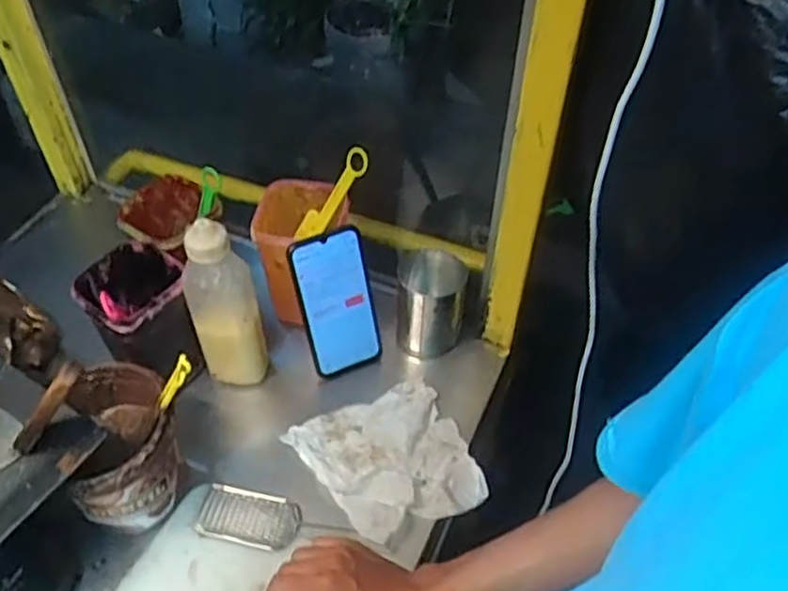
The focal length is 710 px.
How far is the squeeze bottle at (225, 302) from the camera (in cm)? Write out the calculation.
Edge pixels: (201, 217), (243, 386)
Actual size across the line of sight ~ 18.3 cm
Size in the image = sqrt((243 - 201)**2 + (386 - 217)**2) = 174 px
Distance from the camera = focal length * actual size / size in the image = 710 * 18.3 / 174 = 74.7 cm
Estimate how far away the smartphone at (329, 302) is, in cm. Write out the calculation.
Edge pixels: (321, 234), (354, 368)
Actual size across the line of sight ~ 15.1 cm
Size in the image = sqrt((354 - 321)**2 + (368 - 234)**2) = 138 px
Distance from the camera = focal length * actual size / size in the image = 710 * 15.1 / 138 = 77.7 cm
